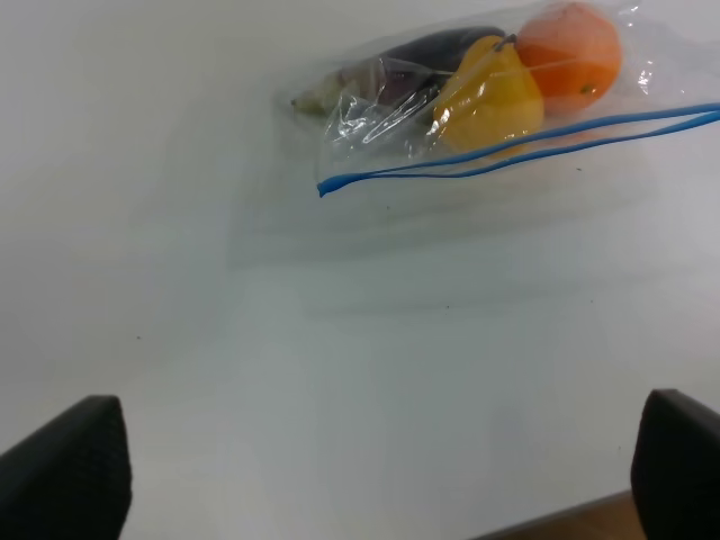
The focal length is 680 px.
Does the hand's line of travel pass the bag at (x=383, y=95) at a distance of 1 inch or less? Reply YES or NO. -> YES
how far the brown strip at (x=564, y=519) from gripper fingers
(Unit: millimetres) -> Roughly 246 millimetres.
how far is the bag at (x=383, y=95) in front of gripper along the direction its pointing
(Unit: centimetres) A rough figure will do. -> 42 centimetres along the approach axis.
